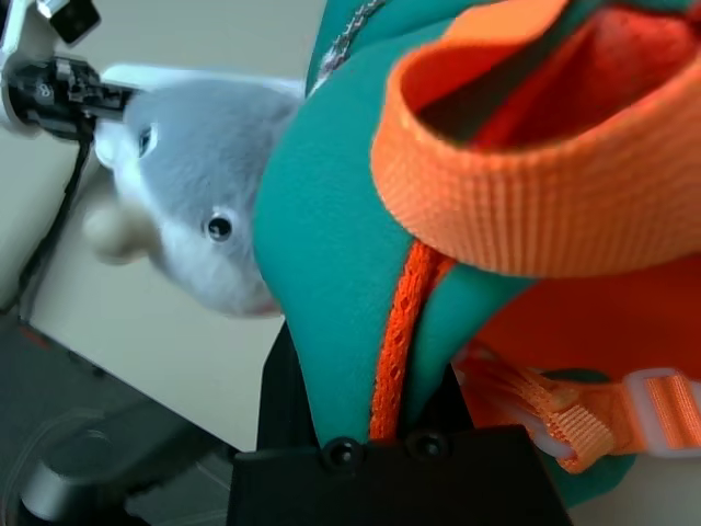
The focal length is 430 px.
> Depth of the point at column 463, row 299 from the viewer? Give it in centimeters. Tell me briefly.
I'd estimate 6.7 cm.
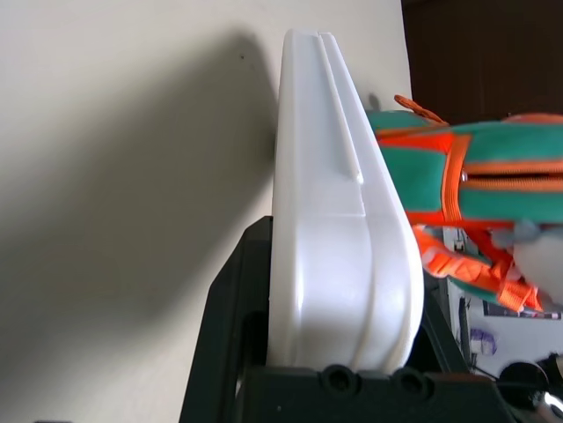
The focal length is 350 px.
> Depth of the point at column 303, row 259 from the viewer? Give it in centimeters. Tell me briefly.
I'd estimate 7.2 cm.
